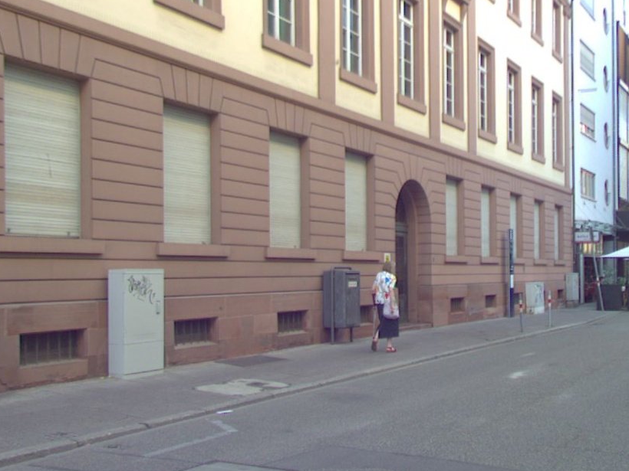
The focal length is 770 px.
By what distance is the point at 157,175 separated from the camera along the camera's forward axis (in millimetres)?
11636

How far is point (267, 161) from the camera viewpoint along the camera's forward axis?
1393 cm

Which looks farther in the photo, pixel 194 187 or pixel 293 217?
pixel 293 217

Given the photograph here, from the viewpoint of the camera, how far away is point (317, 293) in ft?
49.6

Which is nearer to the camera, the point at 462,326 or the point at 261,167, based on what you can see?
the point at 261,167

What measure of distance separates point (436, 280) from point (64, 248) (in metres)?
12.0

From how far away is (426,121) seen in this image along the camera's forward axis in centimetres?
2002

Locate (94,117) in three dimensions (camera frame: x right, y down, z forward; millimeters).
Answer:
(-2983, -1560, 10661)

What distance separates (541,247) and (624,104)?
676 inches

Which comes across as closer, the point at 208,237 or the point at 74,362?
the point at 74,362

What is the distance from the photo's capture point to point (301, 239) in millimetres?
15166

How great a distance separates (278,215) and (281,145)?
4.34 ft

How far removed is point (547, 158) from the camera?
29374 mm

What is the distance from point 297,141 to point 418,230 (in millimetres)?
6023

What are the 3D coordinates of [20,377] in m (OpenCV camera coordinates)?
(-3.57, 1.70, 9.45)

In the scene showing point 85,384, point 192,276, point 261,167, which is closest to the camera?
point 85,384

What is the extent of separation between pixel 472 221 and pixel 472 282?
1.73m

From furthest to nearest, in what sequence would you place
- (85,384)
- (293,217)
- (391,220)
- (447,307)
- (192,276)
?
(447,307) > (391,220) > (293,217) > (192,276) > (85,384)

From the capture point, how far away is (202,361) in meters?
12.2

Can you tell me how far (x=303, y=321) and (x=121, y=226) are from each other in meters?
4.95

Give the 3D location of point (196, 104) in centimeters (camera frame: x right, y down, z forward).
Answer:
(-187, -203, 1244)

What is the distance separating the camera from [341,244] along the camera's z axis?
16040 mm

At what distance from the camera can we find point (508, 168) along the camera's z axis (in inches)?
991
